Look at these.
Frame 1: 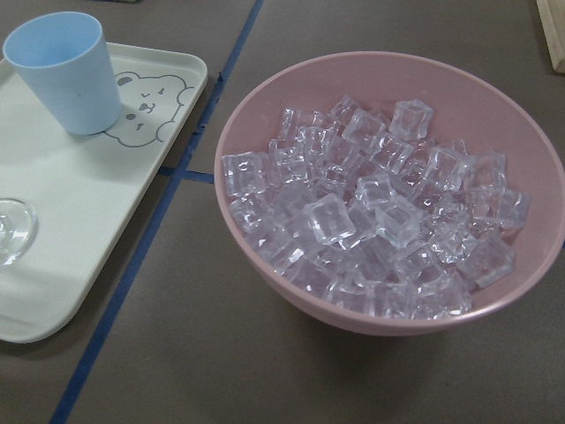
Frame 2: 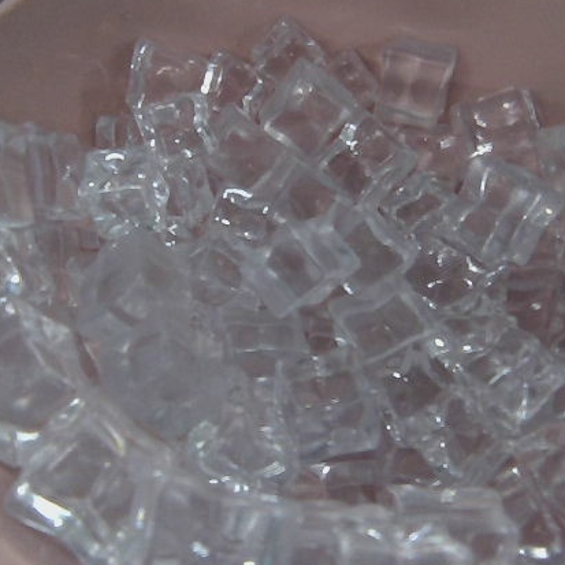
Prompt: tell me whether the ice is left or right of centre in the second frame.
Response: Right

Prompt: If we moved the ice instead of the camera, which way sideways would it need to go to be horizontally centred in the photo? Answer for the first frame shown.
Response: Left

